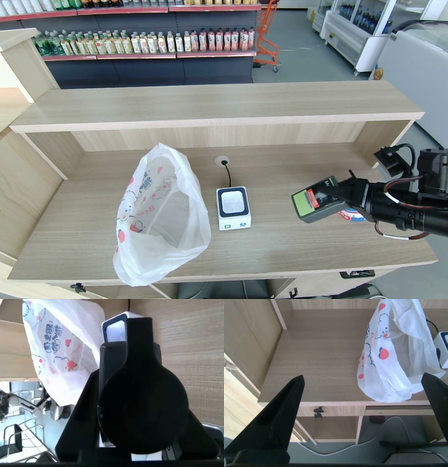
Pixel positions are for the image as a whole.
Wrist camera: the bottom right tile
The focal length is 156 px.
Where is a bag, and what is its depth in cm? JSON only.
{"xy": [385, 359], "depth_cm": 36.8}
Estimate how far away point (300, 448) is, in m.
1.06
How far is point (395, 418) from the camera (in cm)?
117.6
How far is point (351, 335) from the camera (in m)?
0.61
